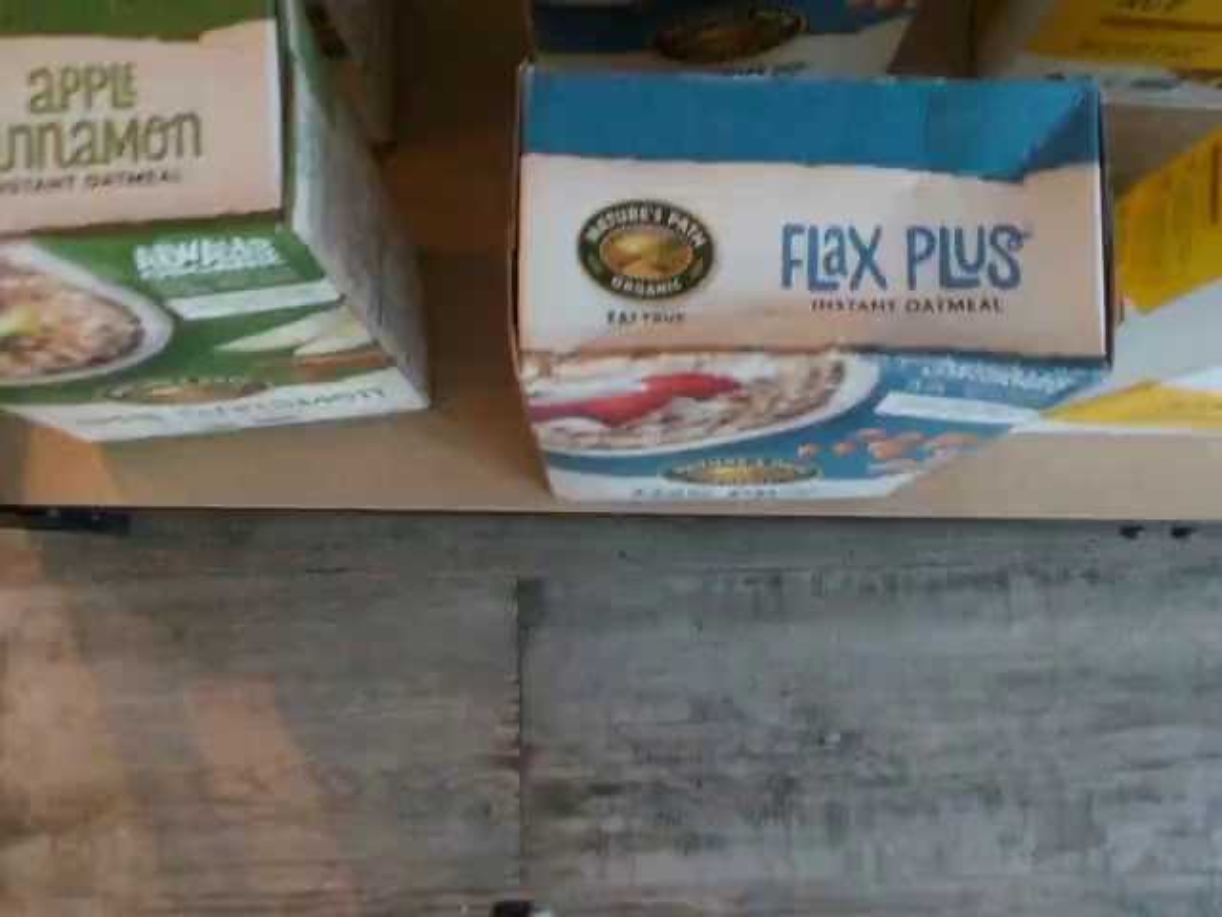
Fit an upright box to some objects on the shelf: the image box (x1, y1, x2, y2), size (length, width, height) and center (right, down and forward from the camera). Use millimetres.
1. blue oatmeal box: [516, 69, 1111, 501], [122, 77, 204], [41, -31, 342] mm

